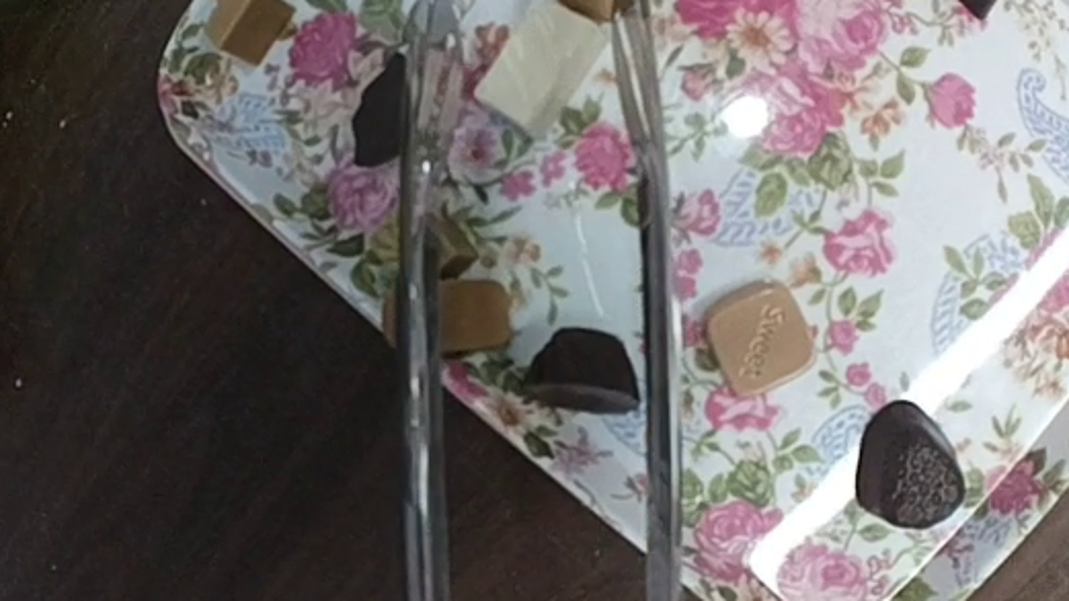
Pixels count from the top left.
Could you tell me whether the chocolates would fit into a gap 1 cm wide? no
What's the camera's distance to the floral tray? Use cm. 15.6
